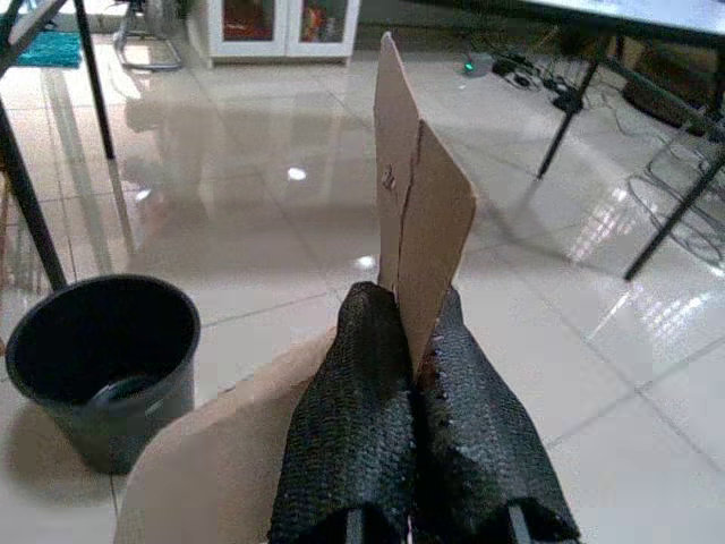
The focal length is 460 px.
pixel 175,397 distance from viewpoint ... 26.3 inches
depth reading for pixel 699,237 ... 62.0 inches
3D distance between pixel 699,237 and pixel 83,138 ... 79.3 inches
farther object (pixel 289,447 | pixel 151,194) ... pixel 151,194
